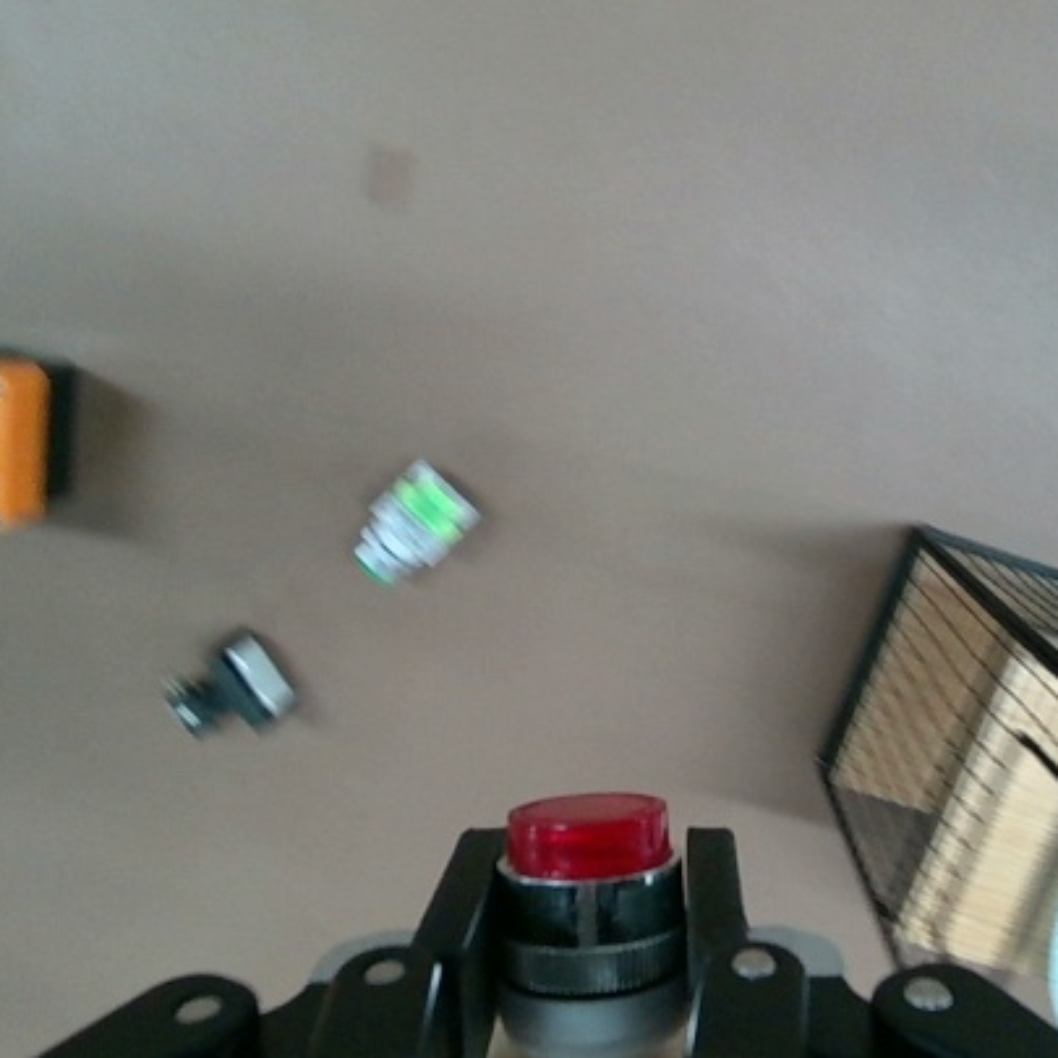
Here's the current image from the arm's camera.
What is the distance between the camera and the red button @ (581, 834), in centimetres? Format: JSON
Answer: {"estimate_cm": 13.6}
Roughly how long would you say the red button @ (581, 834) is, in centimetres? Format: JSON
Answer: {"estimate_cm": 2.2}
